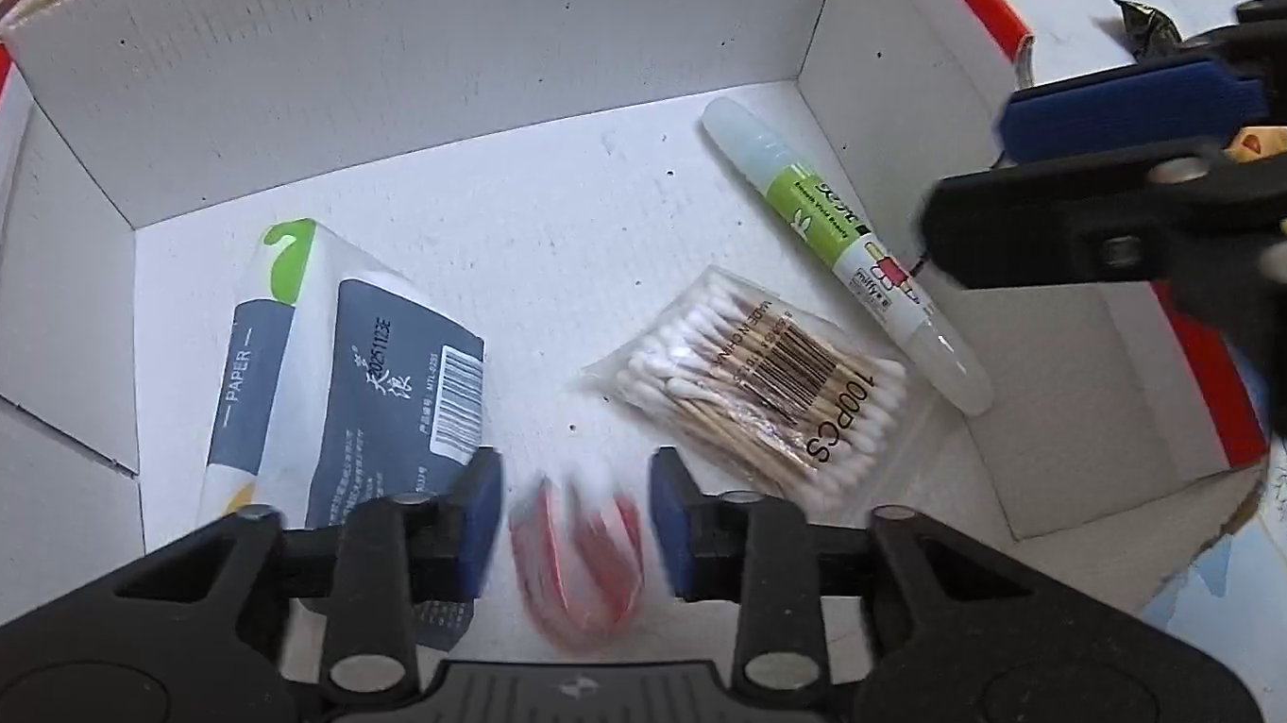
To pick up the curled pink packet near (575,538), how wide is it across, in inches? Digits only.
1.4
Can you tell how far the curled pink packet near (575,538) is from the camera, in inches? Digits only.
7.5
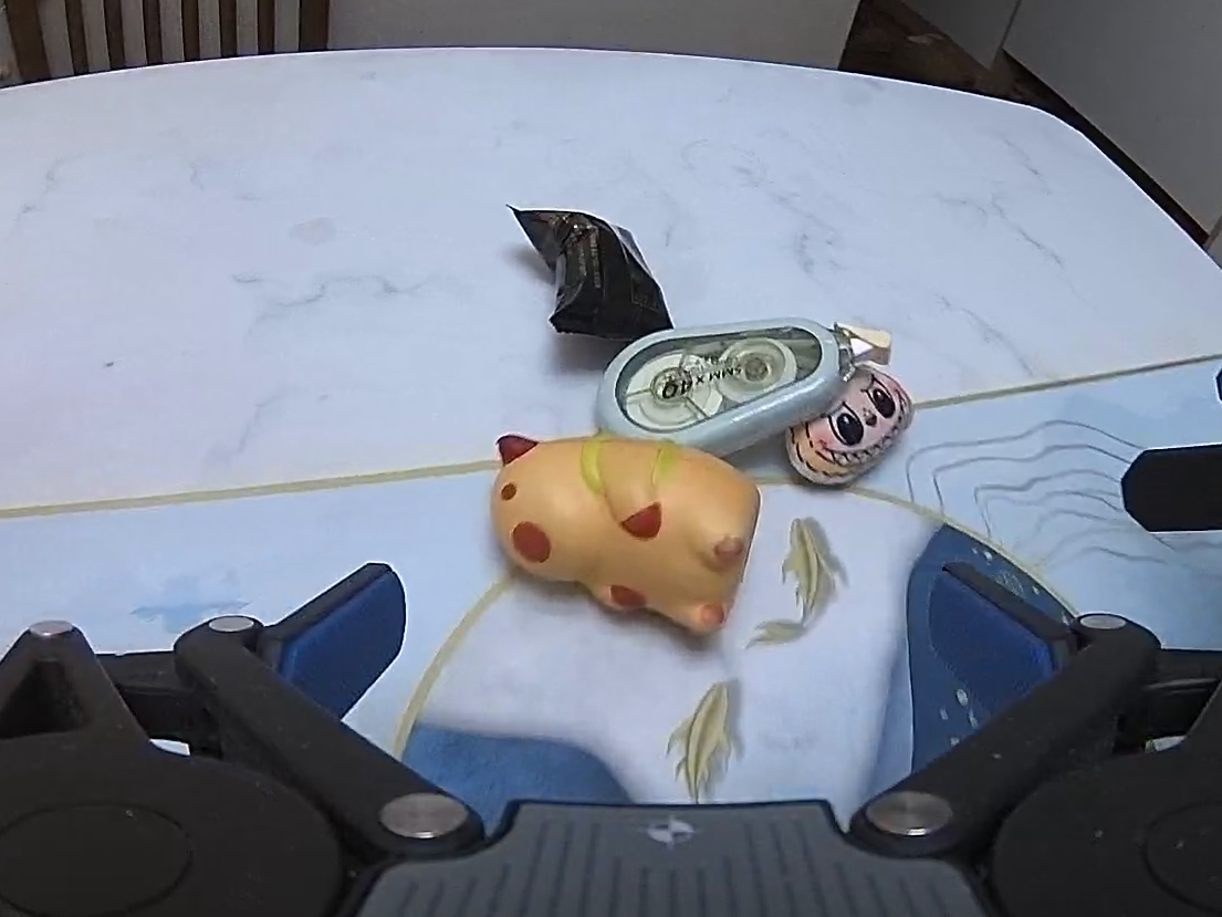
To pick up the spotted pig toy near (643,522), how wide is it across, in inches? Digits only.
1.8
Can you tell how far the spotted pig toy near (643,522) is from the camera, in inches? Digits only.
8.3
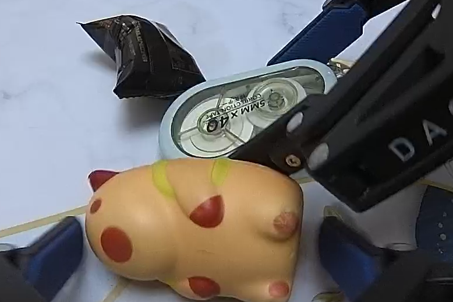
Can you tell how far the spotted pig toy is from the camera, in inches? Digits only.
4.8
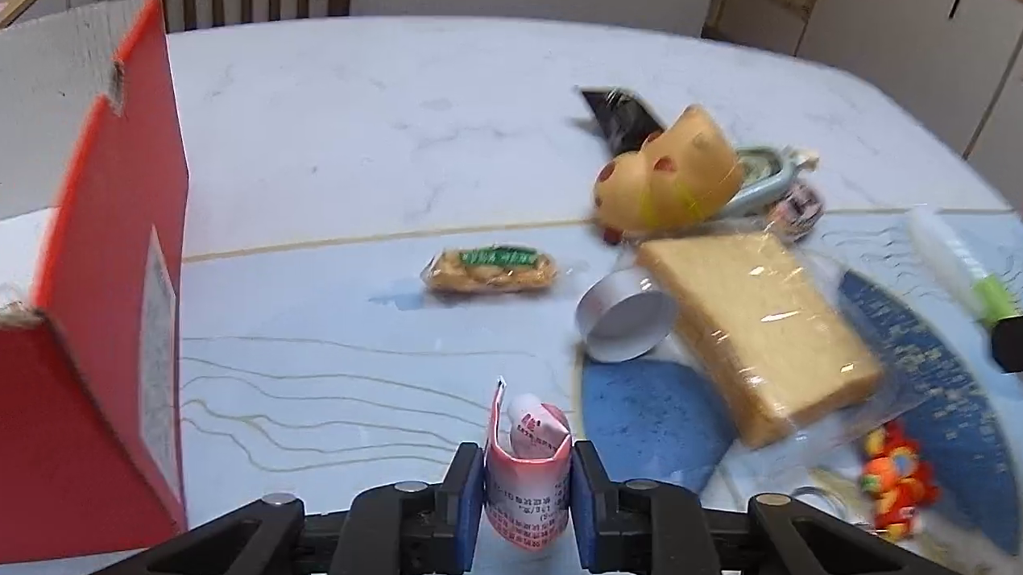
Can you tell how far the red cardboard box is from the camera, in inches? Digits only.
3.8
